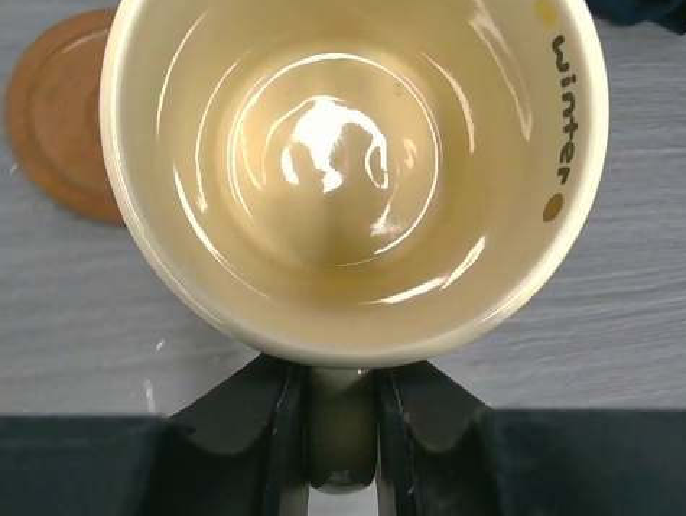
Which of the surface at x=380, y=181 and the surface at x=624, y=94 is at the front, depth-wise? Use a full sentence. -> In this photo, of the surface at x=380, y=181 and the surface at x=624, y=94, the one closer to the camera is the surface at x=380, y=181.
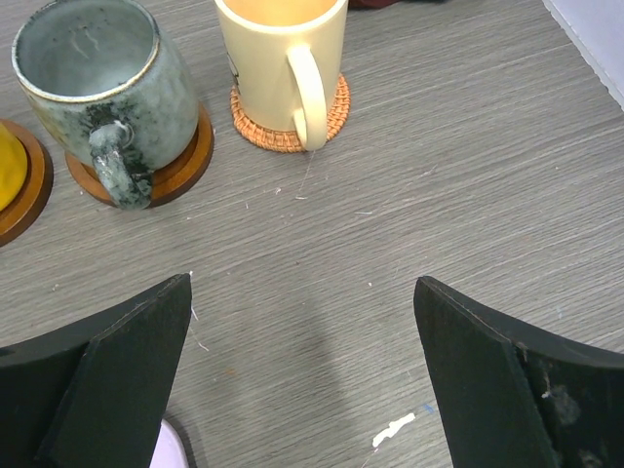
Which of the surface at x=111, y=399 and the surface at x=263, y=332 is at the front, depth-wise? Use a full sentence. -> In this photo, of the surface at x=111, y=399 and the surface at x=263, y=332, the one closer to the camera is the surface at x=111, y=399.
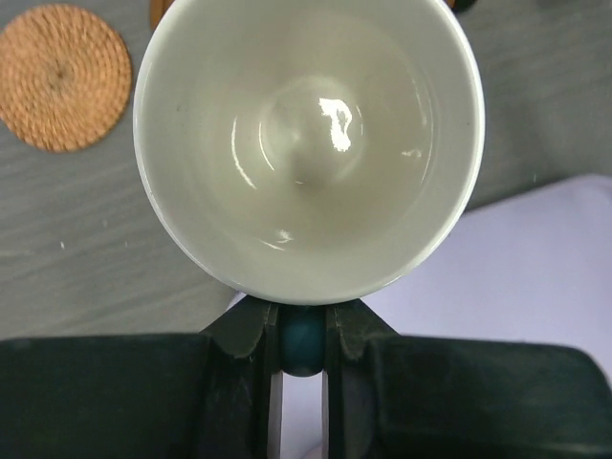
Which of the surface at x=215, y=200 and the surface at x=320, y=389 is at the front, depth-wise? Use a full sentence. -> In this photo, of the surface at x=215, y=200 and the surface at x=320, y=389, the one closer to the camera is the surface at x=320, y=389.
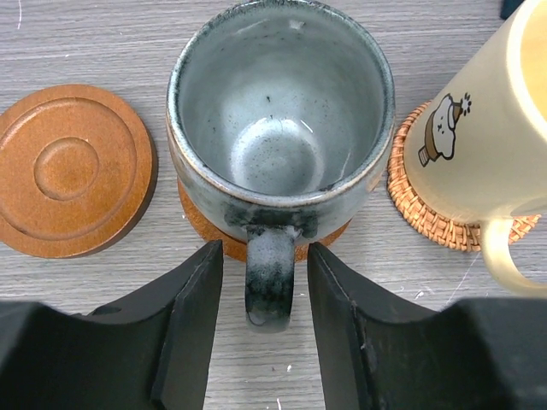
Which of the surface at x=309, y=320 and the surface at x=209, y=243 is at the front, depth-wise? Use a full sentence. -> In this photo, of the surface at x=309, y=320 and the surface at x=209, y=243, the one closer to the camera is the surface at x=209, y=243.
